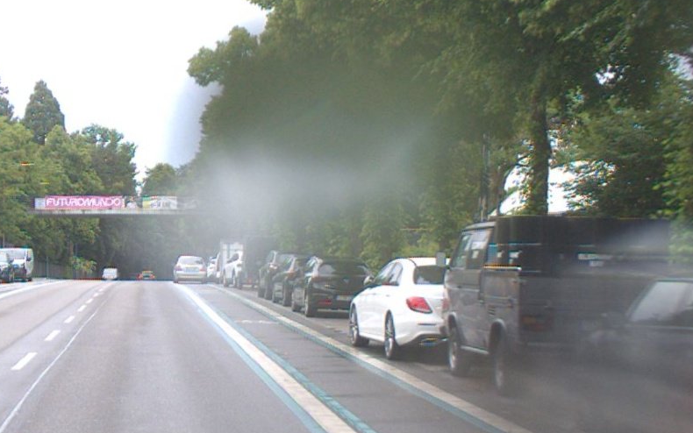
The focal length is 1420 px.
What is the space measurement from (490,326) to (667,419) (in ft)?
18.7

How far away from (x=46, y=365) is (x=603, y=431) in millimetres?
7647

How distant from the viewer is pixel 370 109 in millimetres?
42879

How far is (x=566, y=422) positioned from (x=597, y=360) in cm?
61

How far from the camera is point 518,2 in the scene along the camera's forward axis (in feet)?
85.9

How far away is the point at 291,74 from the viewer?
5157cm

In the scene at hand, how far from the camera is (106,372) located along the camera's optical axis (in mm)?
16846

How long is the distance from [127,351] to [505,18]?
40.3 ft

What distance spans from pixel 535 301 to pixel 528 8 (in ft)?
32.3

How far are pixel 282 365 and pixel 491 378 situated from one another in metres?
2.71

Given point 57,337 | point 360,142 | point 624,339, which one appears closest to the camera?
point 624,339

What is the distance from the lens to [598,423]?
1289cm

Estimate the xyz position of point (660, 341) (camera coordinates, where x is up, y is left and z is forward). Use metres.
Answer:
(-0.93, -2.42, 11.38)

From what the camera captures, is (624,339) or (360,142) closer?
(624,339)

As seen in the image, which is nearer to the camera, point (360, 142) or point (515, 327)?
point (515, 327)

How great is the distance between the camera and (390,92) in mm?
35958

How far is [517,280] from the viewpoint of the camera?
1571 cm

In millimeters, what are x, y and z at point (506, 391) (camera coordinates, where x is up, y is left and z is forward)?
(-1845, -1748, 15924)

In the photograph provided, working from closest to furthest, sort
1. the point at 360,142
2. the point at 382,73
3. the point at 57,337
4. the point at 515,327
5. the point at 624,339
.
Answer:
1. the point at 624,339
2. the point at 515,327
3. the point at 57,337
4. the point at 382,73
5. the point at 360,142

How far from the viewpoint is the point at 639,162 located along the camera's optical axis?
124 ft

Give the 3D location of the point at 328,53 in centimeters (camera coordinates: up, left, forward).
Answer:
(465, 56, 4259)

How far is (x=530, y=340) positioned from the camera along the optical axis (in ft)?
50.2
